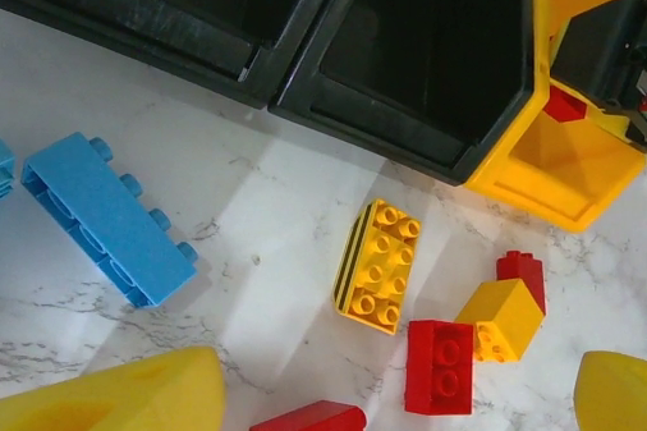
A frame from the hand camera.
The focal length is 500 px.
Is the blue brick at pixel 70,179 less wide than 4 cm?

yes

Within the camera frame, is the blue brick at pixel 70,179 situated up or down from the yellow-orange lego at pixel 380,250?

up

For grasp planning: is the width of the yellow-orange lego at pixel 380,250 more than 5.4 cm?

no

relative to the yellow-orange lego at pixel 380,250, is the blue brick at pixel 70,179 left or right in the picture?

left

In the displayed image, does the yellow-orange lego at pixel 380,250 lie down or up relative to the yellow bin at pixel 582,163?

down

Along the horizontal axis of the image, is the yellow bin at pixel 582,163 left or right of the yellow-orange lego at pixel 380,250?

right

Compared with the blue brick at pixel 70,179, is the yellow-orange lego at pixel 380,250 closer to the camera or farther from it?

farther

